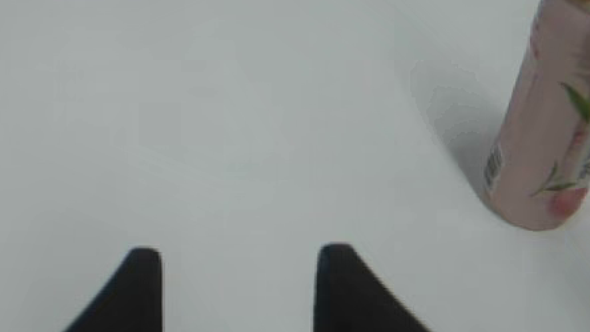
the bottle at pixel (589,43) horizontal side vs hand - right
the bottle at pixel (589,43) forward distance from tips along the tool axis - 227 mm
